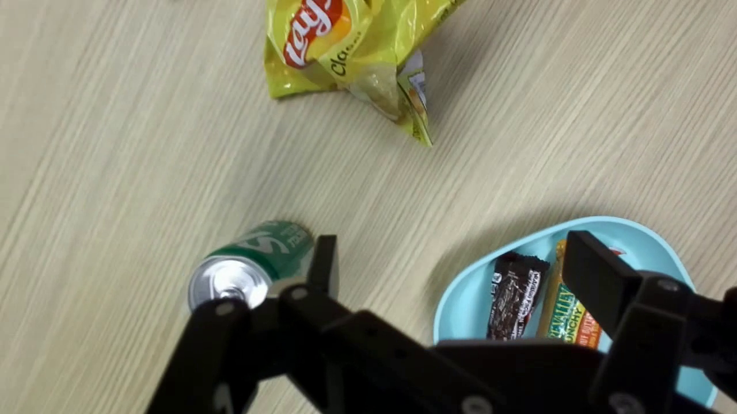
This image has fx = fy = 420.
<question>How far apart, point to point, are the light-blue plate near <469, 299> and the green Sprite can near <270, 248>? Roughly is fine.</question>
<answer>17 centimetres</answer>
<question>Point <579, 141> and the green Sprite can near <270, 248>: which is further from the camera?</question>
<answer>point <579, 141></answer>
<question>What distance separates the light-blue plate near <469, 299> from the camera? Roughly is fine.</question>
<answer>33 centimetres</answer>
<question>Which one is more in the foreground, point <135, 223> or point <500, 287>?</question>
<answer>point <500, 287></answer>
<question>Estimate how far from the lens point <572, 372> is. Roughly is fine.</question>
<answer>9 centimetres</answer>
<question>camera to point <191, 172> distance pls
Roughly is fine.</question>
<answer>34 centimetres</answer>
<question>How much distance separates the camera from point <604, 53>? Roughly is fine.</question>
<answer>31 centimetres</answer>
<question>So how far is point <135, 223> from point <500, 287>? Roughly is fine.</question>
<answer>30 centimetres</answer>
